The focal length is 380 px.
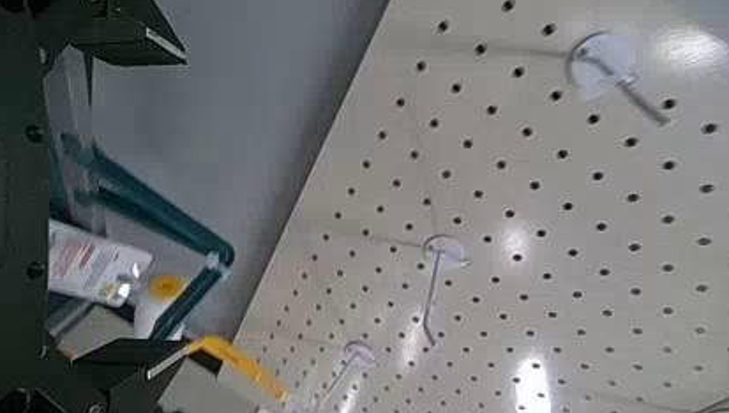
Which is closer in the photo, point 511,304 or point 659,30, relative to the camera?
point 659,30

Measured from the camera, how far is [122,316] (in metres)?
0.536

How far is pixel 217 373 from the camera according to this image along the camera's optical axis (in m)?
0.543

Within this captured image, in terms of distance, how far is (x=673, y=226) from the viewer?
26.1 cm

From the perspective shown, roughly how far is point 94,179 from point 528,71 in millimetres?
294

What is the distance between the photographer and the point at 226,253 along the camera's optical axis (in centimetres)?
24.5

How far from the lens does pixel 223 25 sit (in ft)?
1.065

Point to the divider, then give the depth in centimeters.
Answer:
(131, 202), 25.7 centimeters

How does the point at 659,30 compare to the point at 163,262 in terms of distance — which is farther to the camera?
the point at 163,262

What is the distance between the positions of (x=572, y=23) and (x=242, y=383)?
1.794ft

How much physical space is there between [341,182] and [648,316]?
269mm

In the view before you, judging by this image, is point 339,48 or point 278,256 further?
point 278,256

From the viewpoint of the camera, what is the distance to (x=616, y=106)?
240 mm

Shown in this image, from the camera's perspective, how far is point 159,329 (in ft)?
0.673

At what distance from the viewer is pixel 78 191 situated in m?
0.262

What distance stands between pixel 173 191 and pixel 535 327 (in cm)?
40.2

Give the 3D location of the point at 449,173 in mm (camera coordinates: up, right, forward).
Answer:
(25, 65, 295)

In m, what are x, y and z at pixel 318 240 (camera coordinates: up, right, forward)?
(-0.033, -0.043, 0.365)
